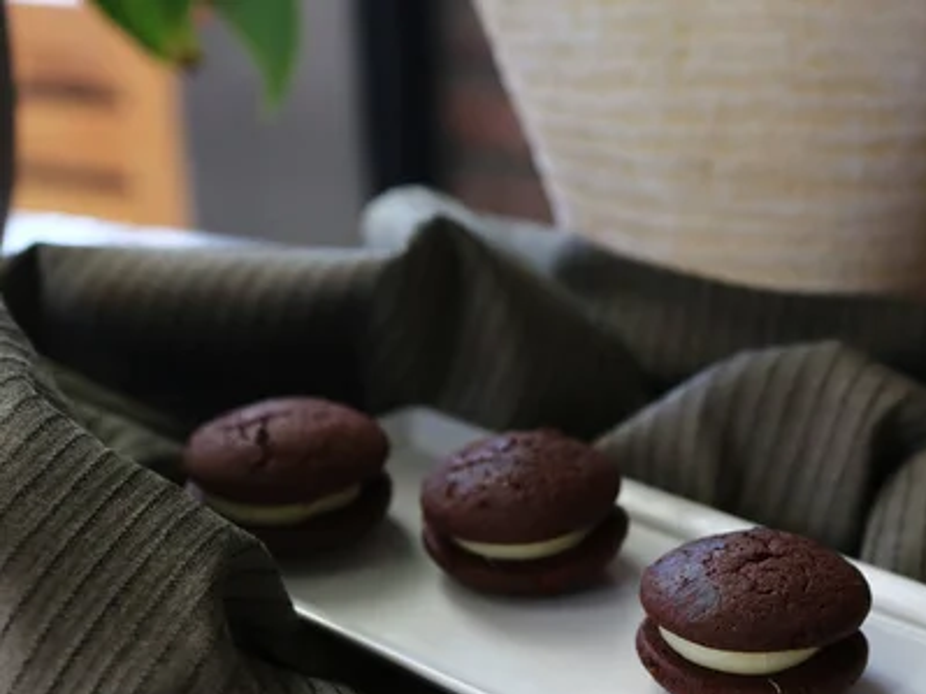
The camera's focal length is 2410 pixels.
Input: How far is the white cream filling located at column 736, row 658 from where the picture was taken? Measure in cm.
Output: roughly 66.3 cm
